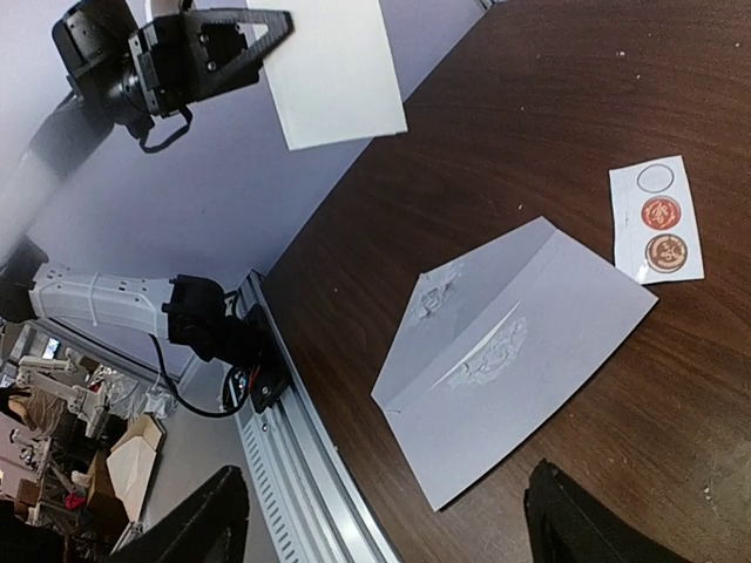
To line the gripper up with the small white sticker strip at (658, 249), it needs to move 19.7 cm to the right.
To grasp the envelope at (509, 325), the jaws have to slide right.
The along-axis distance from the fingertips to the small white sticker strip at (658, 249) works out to 16.5 cm.
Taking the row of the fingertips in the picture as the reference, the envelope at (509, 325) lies above it.
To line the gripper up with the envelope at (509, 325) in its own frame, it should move 9.8 cm to the right and 6.6 cm down.
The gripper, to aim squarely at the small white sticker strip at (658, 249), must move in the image up.
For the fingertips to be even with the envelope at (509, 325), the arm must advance 19.6 cm.
